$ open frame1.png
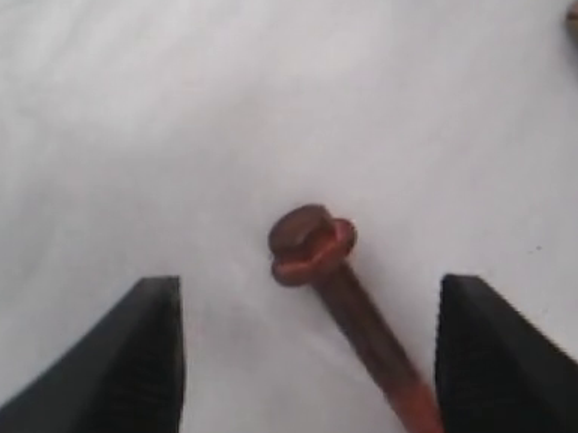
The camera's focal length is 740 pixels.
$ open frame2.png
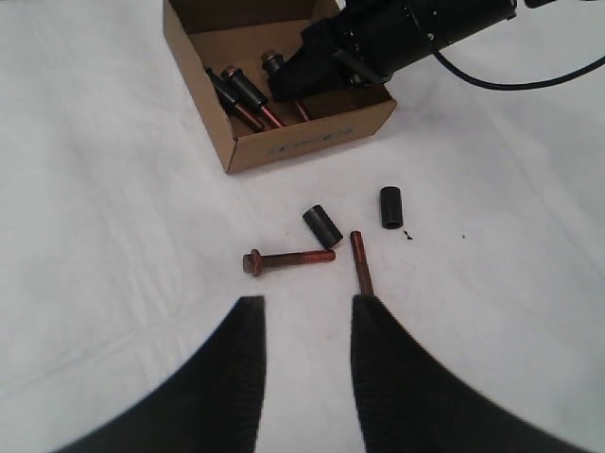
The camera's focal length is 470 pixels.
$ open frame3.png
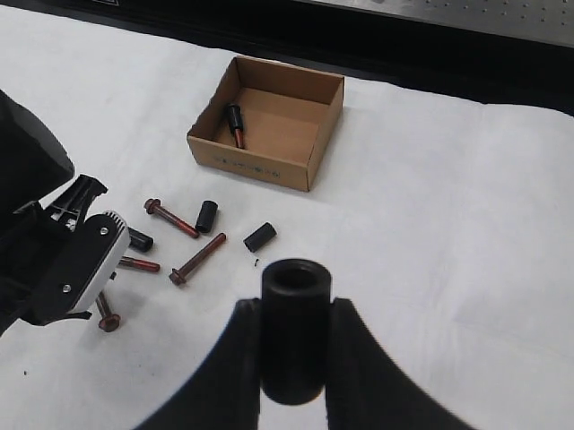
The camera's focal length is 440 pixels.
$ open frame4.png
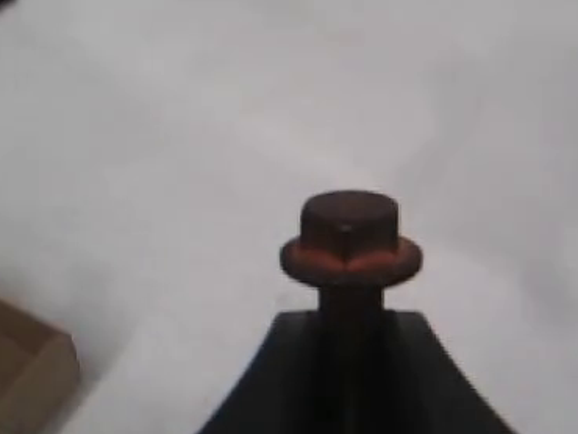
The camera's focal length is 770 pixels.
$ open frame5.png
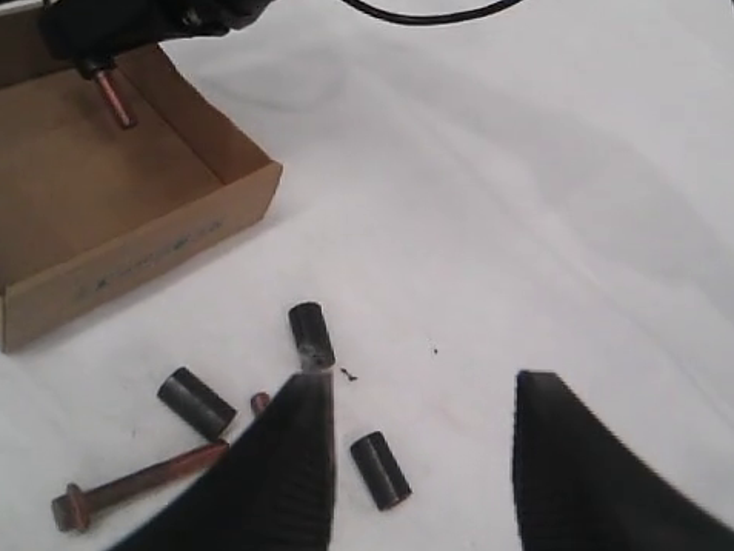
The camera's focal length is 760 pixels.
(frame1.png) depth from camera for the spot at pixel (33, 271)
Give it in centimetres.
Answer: 16.2 cm
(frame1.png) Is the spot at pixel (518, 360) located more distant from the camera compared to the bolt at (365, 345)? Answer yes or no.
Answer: no
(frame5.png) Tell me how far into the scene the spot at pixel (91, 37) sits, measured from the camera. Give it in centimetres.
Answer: 30.7 cm
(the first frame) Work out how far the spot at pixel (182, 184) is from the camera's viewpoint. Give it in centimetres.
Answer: 16.2 cm
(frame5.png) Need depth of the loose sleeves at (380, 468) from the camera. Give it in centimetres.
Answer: 36.7 cm
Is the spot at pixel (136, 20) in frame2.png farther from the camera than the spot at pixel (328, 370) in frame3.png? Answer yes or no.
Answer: yes
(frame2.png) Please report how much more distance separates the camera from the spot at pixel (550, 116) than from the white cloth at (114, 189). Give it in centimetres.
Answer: 17.6 cm
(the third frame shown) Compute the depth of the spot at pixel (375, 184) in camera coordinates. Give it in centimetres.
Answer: 50.6 cm
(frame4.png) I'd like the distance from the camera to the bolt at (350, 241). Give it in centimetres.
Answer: 10.4 cm
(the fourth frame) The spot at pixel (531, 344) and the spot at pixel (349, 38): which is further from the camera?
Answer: the spot at pixel (349, 38)
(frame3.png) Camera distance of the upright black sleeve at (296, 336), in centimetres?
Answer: 10.5 cm
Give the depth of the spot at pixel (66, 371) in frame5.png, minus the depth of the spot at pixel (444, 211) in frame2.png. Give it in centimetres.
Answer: -6.8 cm
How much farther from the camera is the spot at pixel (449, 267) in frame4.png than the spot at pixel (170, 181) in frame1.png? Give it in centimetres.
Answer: 27.1 cm
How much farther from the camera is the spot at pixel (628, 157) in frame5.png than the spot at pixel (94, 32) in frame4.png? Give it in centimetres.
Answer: 9.4 cm
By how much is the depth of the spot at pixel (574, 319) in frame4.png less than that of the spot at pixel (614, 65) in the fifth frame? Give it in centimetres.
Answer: 23.0 cm
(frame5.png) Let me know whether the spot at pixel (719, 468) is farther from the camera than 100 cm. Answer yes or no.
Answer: no
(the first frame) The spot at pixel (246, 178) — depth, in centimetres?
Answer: 16.4 cm
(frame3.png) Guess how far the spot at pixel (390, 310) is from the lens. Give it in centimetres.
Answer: 43.5 cm
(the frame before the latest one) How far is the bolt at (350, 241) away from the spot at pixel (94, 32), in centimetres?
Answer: 43.1 cm
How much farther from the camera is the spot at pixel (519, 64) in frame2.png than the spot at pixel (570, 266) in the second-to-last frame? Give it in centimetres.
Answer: 9.9 cm
